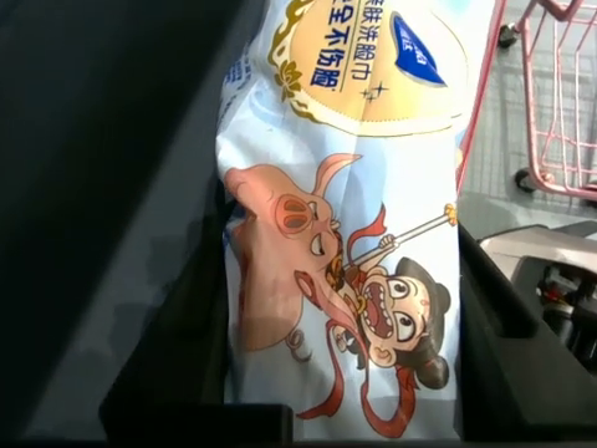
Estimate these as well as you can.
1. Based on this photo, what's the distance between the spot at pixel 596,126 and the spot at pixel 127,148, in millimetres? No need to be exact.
Approx. 1373 mm.
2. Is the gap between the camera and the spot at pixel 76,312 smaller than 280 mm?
Yes.
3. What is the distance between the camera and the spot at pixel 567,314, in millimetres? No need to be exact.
Approx. 822 mm.
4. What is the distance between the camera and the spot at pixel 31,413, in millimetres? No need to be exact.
Approx. 193 mm.
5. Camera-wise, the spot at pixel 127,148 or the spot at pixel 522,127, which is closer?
The spot at pixel 127,148.
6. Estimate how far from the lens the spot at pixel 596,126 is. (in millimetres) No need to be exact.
Approx. 1183 mm.
